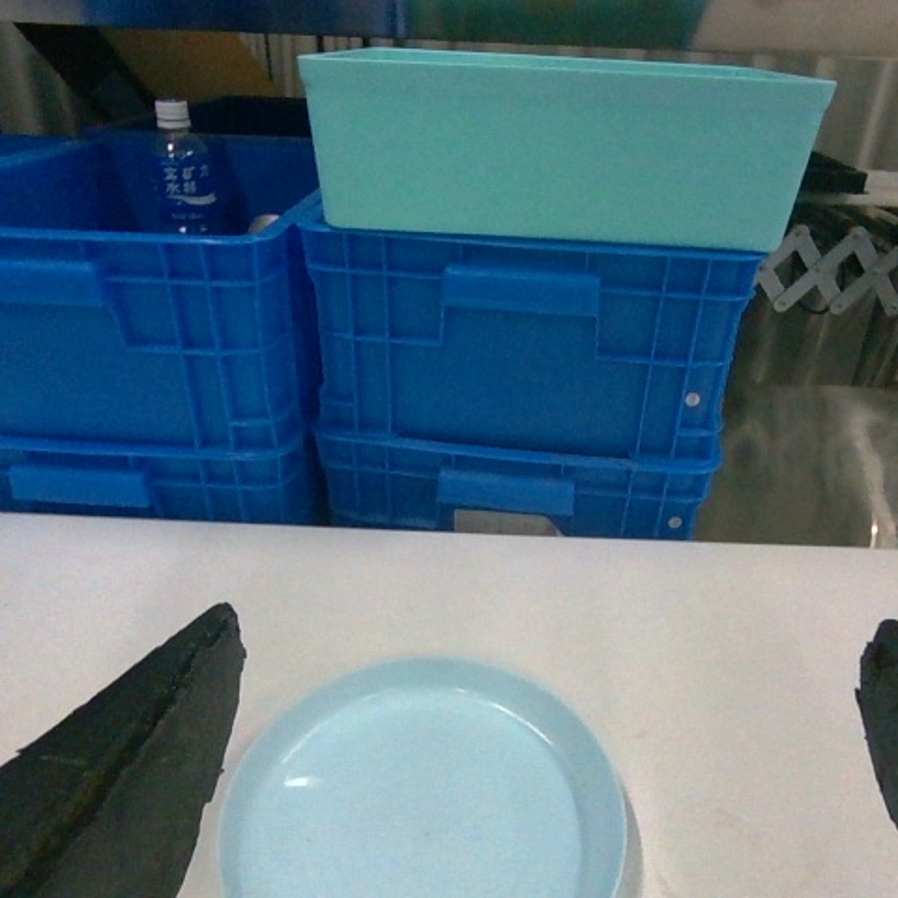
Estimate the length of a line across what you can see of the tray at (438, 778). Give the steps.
Real size ~ 18.7 cm
Edges: (232, 778), (616, 778)
Size in the image = 616 - 232 = 384 px
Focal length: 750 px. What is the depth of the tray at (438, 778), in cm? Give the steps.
Distance from the camera = focal length * real size / size in the image = 750 * 18.7 / 384 = 36.5 cm
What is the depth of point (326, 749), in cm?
38.9
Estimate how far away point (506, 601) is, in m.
0.50
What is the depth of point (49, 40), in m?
1.20
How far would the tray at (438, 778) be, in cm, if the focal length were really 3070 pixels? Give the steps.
Distance from the camera = focal length * real size / size in the image = 3070 * 18.7 / 384 = 149.5 cm
